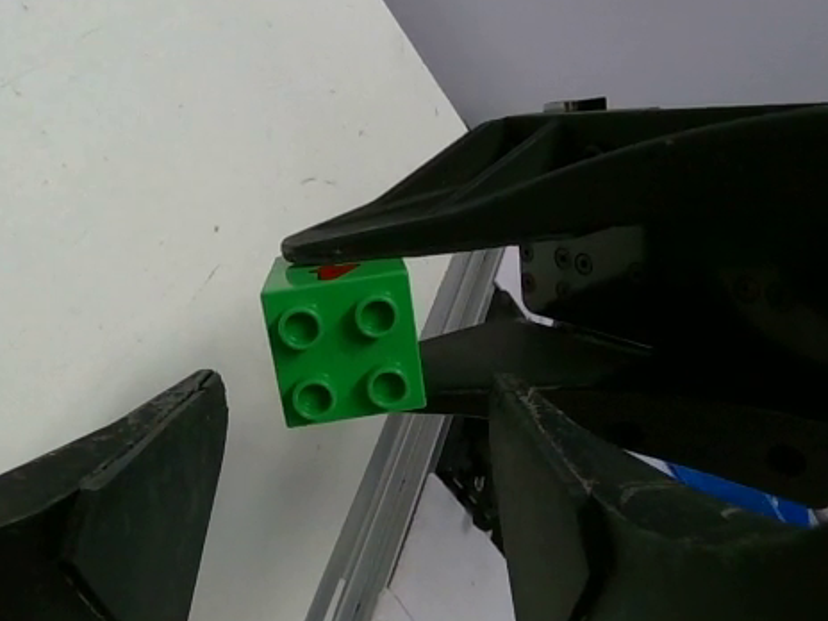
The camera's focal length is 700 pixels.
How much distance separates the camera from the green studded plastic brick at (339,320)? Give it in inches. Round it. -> 6 inches.
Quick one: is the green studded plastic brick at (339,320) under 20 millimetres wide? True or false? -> False.
